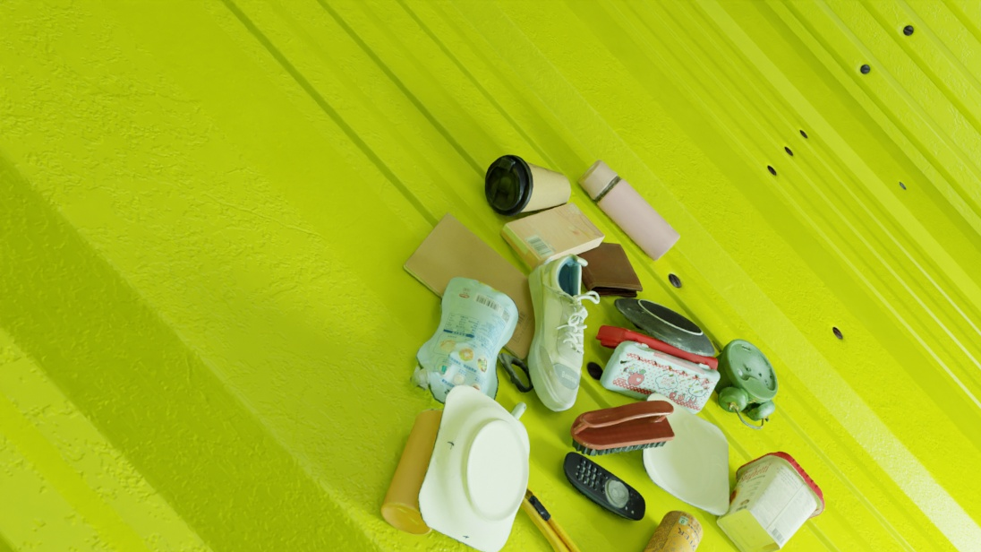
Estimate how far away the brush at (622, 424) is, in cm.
110.7
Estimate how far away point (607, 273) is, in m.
1.322
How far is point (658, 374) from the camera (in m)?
1.205
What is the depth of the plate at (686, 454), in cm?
119.7
